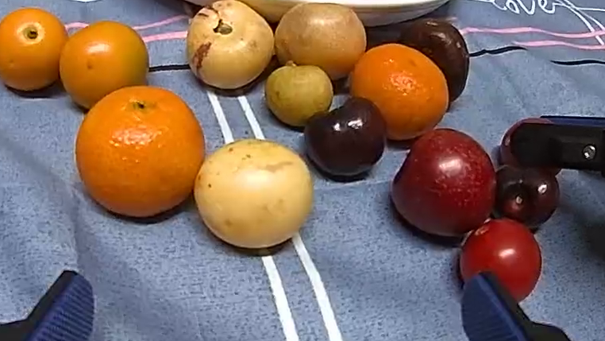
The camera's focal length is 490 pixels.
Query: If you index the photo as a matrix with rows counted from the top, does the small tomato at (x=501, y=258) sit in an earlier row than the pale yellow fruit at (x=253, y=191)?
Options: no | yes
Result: no
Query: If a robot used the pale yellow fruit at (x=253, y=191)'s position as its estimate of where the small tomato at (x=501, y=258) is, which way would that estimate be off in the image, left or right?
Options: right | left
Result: left
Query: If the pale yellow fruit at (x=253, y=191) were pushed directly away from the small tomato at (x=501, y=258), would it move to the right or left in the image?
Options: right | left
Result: left
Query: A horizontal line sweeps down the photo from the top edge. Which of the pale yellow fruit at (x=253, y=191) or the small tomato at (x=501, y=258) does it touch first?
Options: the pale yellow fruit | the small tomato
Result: the pale yellow fruit
